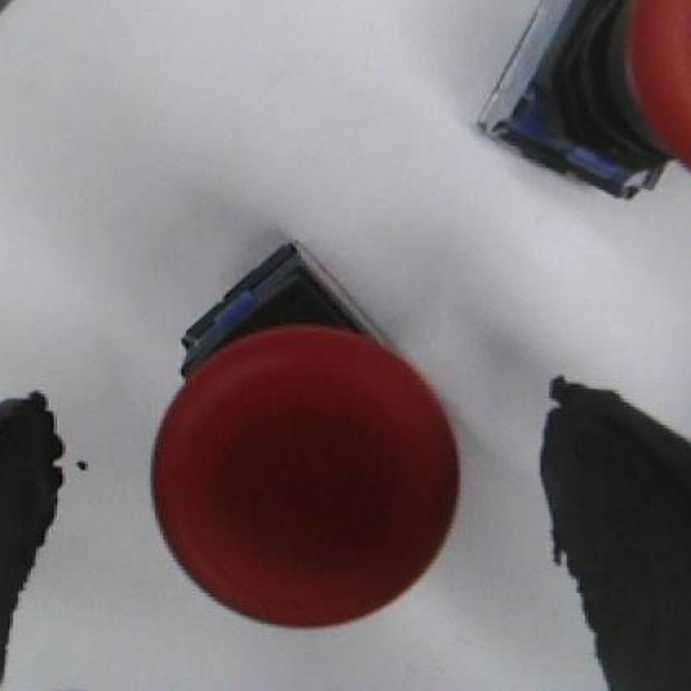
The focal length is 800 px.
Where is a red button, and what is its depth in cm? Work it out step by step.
Pixel: (306, 466)
Edges: (154, 476), (458, 476)
Size in pixels = 458 - 154 = 304 px
Actual size ≈ 3.8 cm
Distance from the camera = focal length · actual size / size in pixels = 800 · 3.8 / 304 = 10.0 cm
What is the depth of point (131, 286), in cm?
17.0
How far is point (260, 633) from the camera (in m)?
0.181
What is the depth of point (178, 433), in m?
0.098
